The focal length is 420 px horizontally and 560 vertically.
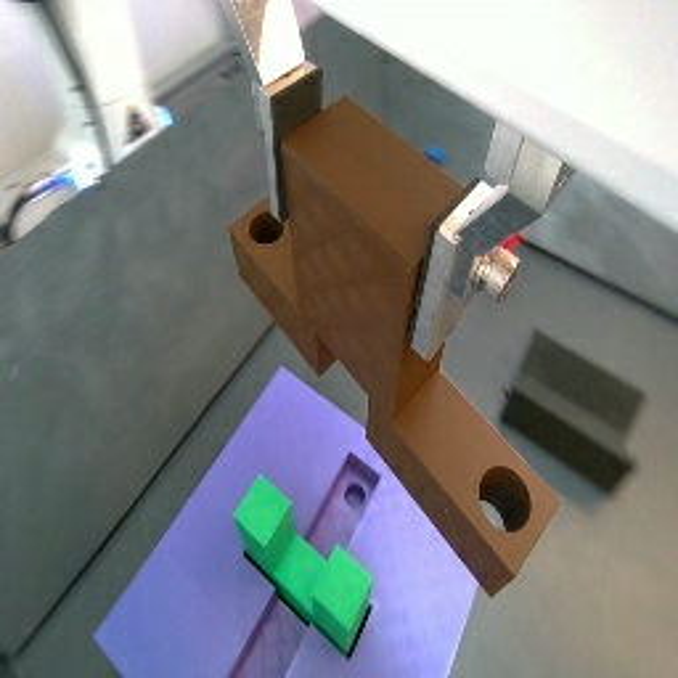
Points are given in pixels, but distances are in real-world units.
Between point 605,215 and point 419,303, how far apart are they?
0.548 meters

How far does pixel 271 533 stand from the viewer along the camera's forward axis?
0.291 m

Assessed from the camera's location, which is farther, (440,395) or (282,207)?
(440,395)

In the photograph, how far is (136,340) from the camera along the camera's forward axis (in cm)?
42.0

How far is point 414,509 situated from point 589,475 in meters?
0.201

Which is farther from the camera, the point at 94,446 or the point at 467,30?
the point at 94,446

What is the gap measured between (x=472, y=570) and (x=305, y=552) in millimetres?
170

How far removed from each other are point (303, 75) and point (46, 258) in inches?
13.29

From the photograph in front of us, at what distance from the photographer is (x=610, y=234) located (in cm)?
54.6

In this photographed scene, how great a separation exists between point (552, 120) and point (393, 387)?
111mm

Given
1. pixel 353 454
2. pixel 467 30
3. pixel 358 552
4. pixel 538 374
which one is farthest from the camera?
pixel 538 374

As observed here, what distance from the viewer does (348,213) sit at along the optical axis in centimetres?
13.7

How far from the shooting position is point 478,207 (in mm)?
111

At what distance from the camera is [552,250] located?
577 millimetres

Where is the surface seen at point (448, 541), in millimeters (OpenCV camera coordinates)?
(56, 71, 195)

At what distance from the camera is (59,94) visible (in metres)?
0.518

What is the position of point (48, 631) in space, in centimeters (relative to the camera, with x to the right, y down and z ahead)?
(-24.7, 19.1, 36.0)

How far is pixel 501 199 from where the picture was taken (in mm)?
99

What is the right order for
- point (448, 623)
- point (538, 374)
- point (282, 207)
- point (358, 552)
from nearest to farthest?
point (282, 207)
point (448, 623)
point (358, 552)
point (538, 374)

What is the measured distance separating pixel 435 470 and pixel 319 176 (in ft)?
0.333

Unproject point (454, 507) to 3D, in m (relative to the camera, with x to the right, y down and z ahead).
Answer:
(0.051, 0.051, 0.171)

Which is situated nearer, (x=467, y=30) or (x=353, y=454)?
(x=467, y=30)

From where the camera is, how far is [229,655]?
30.2 cm
